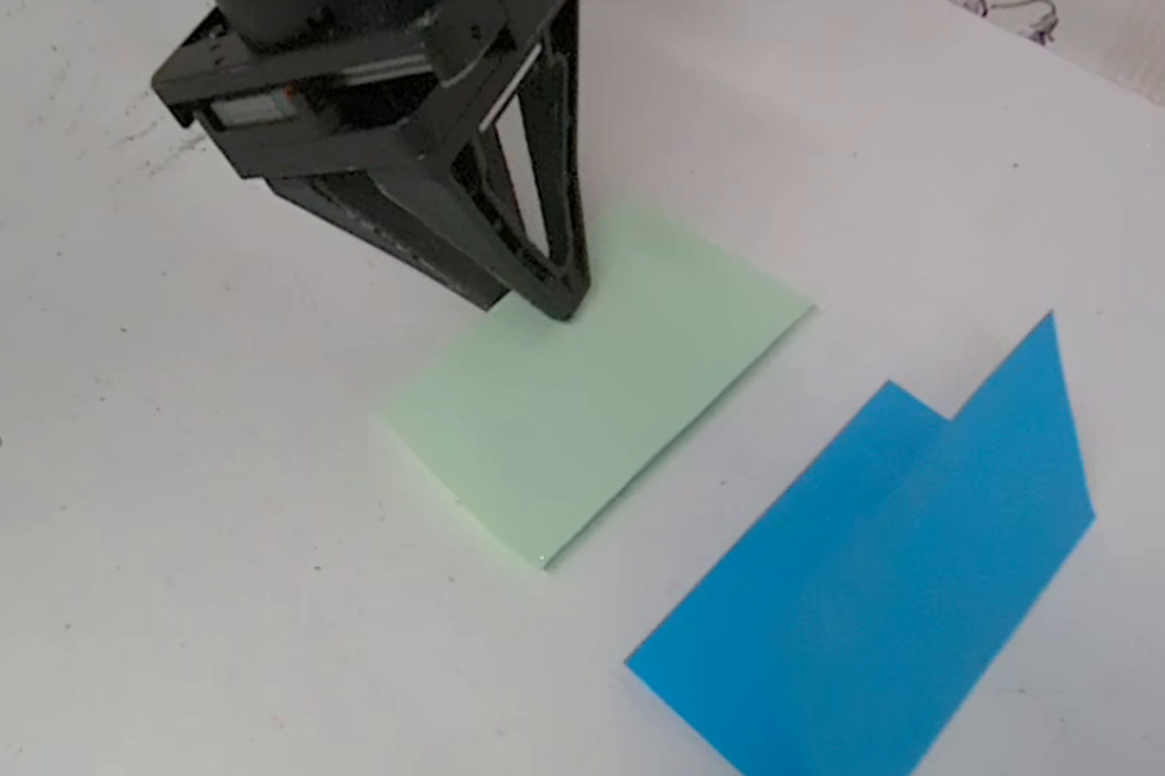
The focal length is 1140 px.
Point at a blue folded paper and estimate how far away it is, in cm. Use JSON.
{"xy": [877, 608], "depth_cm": 24.1}
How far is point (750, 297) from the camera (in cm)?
33.4
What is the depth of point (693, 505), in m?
0.290
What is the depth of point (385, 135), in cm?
24.2
